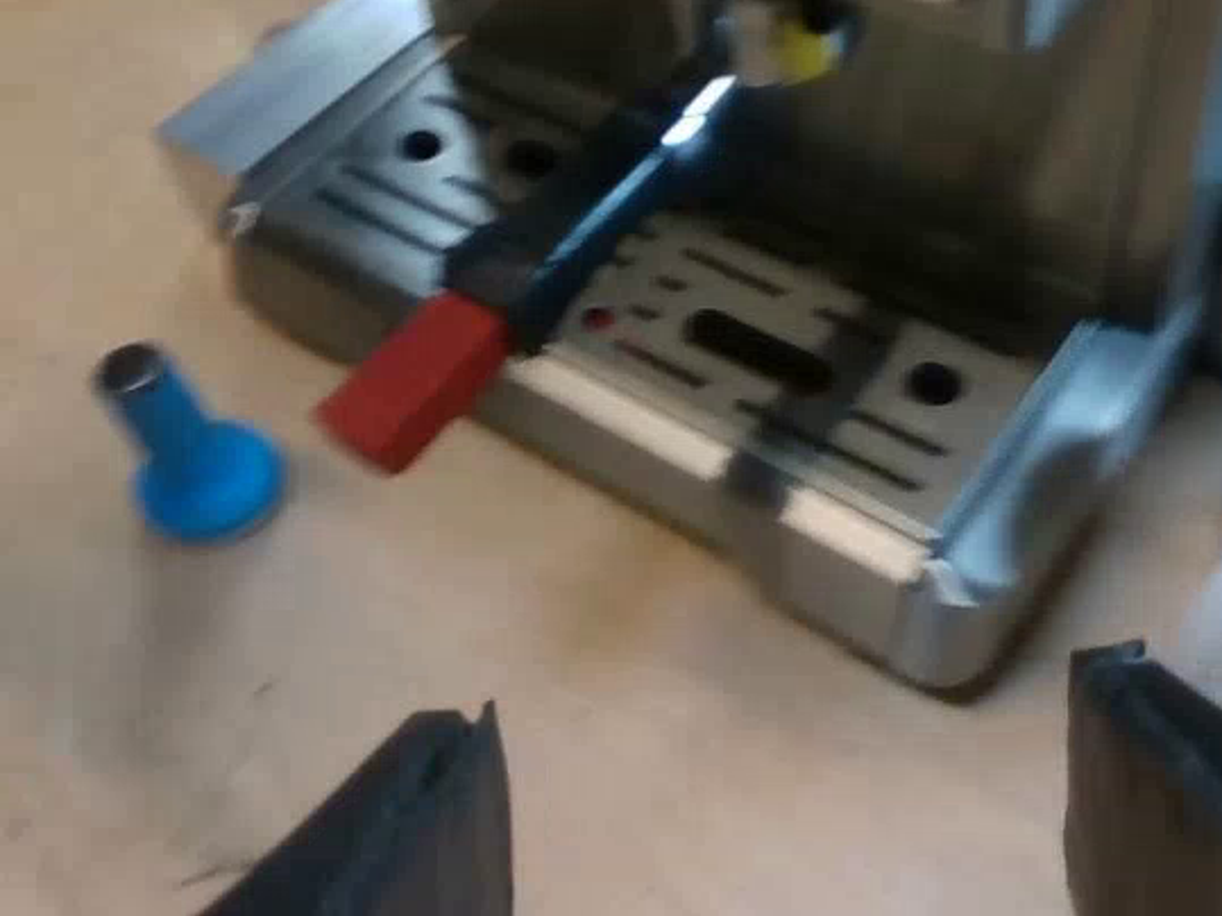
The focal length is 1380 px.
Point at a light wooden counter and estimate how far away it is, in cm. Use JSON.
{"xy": [681, 697], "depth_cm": 44.1}
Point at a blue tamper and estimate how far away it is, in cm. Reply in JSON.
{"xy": [193, 459], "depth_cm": 46.8}
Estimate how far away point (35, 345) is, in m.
0.554
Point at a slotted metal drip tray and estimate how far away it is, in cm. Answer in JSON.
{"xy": [749, 357], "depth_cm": 45.9}
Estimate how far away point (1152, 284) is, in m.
0.438
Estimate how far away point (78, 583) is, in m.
0.483
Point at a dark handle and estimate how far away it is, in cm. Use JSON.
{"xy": [590, 209], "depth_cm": 34.8}
